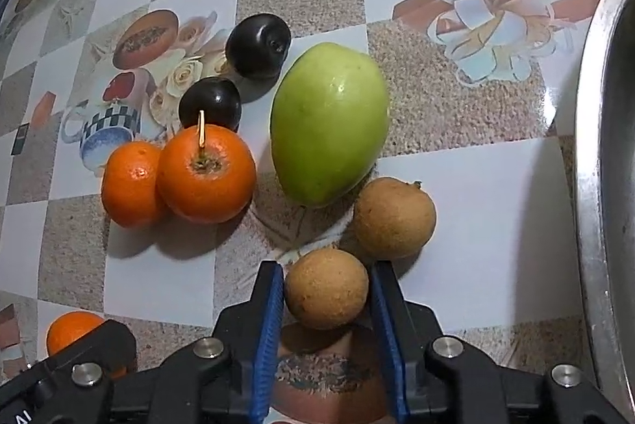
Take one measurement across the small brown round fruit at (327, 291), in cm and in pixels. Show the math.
Actual span ~ 2.5 cm
Edge pixels: (325, 247), (329, 330)
Span in pixels = sqrt((329 - 325)**2 + (330 - 247)**2) = 83 px
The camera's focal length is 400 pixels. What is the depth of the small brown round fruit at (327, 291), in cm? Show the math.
Depth = focal length * actual span / span in pixels = 400 * 2.5 / 83 = 12.0 cm
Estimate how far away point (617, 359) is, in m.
0.068
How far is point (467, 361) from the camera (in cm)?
7.1
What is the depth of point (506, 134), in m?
0.127
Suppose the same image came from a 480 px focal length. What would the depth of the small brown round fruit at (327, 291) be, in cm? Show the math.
Depth = focal length * actual span / span in pixels = 480 * 2.5 / 83 = 14.5 cm
